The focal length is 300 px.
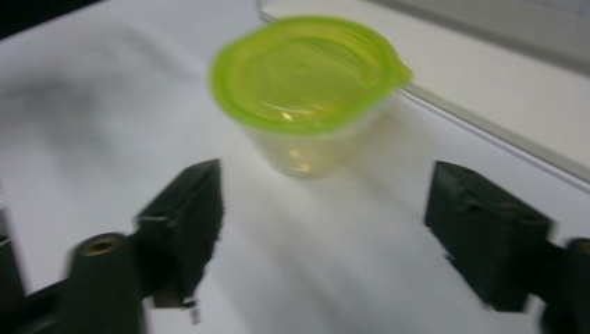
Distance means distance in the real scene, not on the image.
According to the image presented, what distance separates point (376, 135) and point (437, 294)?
10.9cm

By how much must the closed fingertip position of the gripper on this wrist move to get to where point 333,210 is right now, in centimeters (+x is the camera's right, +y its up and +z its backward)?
(1.5, -2.0, -7.0)

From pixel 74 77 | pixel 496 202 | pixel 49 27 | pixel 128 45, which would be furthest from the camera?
pixel 49 27

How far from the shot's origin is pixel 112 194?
20.7 centimetres

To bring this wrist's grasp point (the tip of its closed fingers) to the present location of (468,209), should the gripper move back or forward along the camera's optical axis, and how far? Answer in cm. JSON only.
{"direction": "back", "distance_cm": 3.8}

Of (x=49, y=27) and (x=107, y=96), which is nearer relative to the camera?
(x=107, y=96)

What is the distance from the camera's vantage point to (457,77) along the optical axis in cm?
22.1

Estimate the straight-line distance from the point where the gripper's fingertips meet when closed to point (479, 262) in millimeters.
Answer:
56

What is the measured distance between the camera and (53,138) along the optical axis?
249mm

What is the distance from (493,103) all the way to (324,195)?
0.13m

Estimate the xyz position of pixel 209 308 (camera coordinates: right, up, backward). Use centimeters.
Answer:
(-4.4, -7.3, -15.6)

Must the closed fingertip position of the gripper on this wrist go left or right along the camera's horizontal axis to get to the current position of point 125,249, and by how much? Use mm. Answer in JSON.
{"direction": "left", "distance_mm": 45}

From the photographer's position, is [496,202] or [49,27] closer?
[496,202]

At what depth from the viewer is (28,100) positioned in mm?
285

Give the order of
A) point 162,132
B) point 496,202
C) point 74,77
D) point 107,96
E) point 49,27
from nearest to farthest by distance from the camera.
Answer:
point 496,202
point 162,132
point 107,96
point 74,77
point 49,27

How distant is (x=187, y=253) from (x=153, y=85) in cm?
24.9

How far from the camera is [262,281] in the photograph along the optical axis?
161mm

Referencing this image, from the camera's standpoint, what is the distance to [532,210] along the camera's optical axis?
0.07 meters

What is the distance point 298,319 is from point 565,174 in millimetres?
175

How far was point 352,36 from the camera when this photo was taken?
0.18 m

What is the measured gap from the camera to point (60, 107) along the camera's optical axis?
0.898 ft

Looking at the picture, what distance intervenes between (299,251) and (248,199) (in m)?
0.05

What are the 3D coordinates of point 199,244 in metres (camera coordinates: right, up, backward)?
(-0.025, -0.021, -0.081)

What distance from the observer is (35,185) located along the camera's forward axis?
219 millimetres

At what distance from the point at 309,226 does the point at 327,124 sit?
6.6 centimetres

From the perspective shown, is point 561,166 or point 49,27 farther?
point 49,27

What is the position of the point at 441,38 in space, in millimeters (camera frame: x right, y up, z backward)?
(123, 108, -252)
